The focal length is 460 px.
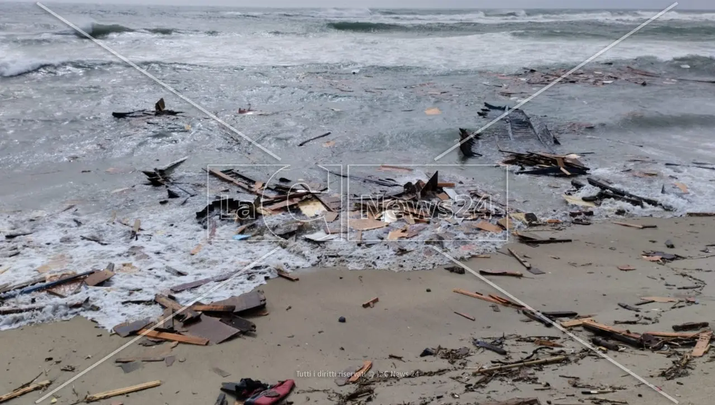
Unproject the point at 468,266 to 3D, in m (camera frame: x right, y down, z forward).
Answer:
(1.43, 0.83, 5.89)

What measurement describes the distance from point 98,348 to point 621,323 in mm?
5032

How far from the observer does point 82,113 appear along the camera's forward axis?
1220 cm

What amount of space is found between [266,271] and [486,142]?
22.9 ft

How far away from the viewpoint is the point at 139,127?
11.3 metres

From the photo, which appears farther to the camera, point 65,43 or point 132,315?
point 65,43

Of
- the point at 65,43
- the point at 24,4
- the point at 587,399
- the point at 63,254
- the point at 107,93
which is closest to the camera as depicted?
the point at 587,399

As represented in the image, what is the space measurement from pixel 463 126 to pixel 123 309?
31.4ft

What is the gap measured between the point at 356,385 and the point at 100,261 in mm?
3874

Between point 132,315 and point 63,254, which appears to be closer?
point 132,315

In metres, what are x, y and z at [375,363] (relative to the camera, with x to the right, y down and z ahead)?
(0.16, 1.44, 4.10)

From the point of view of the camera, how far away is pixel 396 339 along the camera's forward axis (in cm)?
445

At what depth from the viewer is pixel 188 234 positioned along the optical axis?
6551 mm

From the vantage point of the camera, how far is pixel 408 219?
7.09m

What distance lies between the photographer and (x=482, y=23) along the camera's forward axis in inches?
1565

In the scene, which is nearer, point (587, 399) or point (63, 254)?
point (587, 399)

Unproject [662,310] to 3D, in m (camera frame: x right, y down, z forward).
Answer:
(3.13, 1.11, 4.69)

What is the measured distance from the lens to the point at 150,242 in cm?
630

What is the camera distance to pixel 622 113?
44.2ft

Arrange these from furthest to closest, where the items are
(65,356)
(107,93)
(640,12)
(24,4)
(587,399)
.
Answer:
(640,12), (24,4), (107,93), (65,356), (587,399)

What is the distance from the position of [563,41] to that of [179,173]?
28.8 m

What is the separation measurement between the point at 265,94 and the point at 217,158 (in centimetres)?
599

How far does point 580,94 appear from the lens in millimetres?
15766
